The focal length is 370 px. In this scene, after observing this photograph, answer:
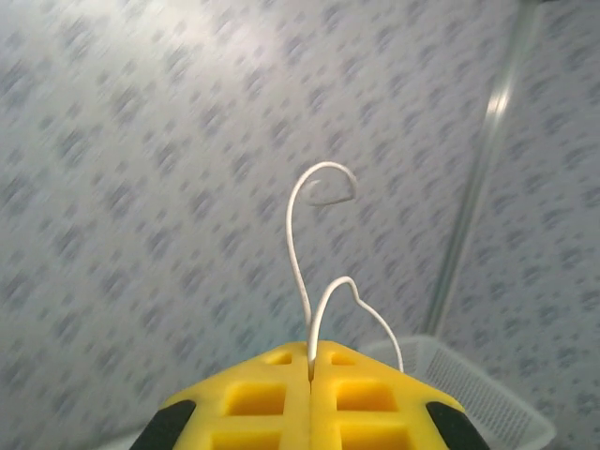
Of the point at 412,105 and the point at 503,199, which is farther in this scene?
the point at 503,199

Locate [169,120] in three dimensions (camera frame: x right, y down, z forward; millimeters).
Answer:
(-190, -147, 513)

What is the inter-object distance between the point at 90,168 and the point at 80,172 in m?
0.01

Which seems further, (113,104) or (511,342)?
(511,342)

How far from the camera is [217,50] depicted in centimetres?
51.8

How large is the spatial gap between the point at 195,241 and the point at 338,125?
0.32 metres

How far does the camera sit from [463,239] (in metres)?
0.93

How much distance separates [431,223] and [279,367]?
0.88m

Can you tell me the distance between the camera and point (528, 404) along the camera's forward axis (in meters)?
0.76

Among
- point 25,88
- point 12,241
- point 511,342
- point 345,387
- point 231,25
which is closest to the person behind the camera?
point 345,387

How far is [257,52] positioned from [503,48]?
61.9 cm

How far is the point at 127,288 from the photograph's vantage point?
555mm

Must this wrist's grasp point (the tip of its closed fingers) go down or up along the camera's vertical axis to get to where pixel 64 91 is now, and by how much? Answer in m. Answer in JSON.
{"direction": "up", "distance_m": 0.198}

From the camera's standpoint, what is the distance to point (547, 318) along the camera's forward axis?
0.78 m

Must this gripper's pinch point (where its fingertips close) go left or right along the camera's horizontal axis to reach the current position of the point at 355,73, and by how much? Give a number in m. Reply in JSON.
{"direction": "right", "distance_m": 0.089}

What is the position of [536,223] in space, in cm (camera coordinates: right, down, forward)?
(50.8, -0.4, 79.8)

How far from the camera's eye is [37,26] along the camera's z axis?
0.41 meters

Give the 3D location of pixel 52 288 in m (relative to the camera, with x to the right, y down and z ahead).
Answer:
(-0.347, 0.086, 0.500)

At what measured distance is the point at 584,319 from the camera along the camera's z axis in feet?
2.37

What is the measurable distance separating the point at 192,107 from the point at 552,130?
2.403 ft

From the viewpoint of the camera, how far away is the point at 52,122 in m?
0.44

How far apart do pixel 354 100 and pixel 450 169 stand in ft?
1.11

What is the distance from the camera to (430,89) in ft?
2.48

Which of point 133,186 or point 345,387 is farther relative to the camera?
point 133,186

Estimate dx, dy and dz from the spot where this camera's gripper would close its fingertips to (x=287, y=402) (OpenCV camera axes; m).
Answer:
(-0.004, -0.003, -0.027)

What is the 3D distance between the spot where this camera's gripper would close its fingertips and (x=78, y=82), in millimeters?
496

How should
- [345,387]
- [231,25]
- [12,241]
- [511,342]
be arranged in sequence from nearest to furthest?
[345,387] < [12,241] < [231,25] < [511,342]
